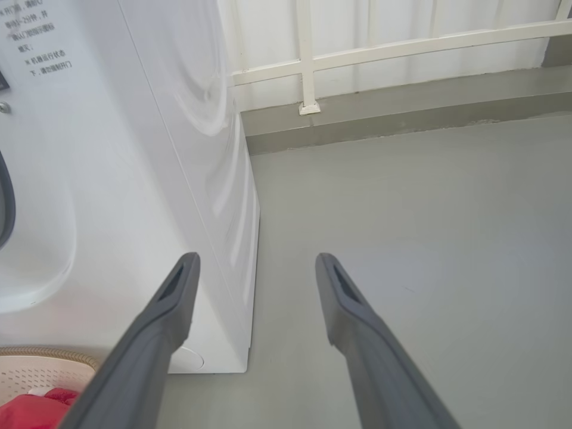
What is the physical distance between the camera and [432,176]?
733mm

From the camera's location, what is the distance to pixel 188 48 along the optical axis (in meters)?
0.289

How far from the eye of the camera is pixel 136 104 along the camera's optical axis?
178 mm

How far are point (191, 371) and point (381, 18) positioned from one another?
0.960 meters

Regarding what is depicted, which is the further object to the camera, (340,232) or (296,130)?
(296,130)

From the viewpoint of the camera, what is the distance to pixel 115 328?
1.040 ft

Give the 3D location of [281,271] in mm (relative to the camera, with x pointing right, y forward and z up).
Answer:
(-9, 562, -108)

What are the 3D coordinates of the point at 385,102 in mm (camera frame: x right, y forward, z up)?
(301, 920, 341)

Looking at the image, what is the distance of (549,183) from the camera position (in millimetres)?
666

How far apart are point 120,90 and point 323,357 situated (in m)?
0.422

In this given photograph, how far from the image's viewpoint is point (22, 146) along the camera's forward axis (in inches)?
7.42

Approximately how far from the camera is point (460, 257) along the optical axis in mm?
548

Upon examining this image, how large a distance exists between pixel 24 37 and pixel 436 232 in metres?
0.645

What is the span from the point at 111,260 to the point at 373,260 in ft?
1.480

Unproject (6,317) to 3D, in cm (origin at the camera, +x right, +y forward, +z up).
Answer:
(-33.8, 30.4, -12.7)

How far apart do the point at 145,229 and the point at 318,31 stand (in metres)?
0.827

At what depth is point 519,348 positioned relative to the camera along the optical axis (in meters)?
0.416

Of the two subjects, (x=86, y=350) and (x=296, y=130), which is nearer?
(x=86, y=350)

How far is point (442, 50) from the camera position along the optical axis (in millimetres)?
867

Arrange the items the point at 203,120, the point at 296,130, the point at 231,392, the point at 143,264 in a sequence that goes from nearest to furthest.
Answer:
the point at 143,264 < the point at 203,120 < the point at 231,392 < the point at 296,130

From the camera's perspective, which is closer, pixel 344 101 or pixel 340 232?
pixel 340 232

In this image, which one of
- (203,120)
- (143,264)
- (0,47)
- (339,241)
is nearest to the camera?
(0,47)

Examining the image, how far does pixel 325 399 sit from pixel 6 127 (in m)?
0.449
